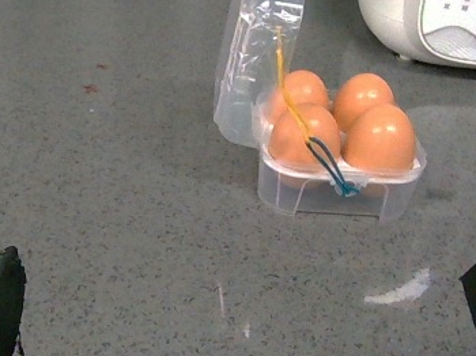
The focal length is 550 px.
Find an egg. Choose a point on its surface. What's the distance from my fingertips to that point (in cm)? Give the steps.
Where the fingertips would meet: at (243, 268), depth ≈ 10.2 cm
Egg: at (380, 139), depth ≈ 31.2 cm
Ahead = object depth - fingertip depth = 31.2 - 10.2 = 21.0 cm
Right of the fingertips ≈ 9.7 cm
Down from the fingertips ≈ -3.0 cm
Distance = sqrt(ahead^2 + right^2 + down^2) = sqrt(21.0^2 + 9.7^2 + (-3.0)^2) = 23.3 cm
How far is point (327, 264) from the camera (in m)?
0.295
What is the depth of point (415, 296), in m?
0.278
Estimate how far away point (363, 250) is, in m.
0.306
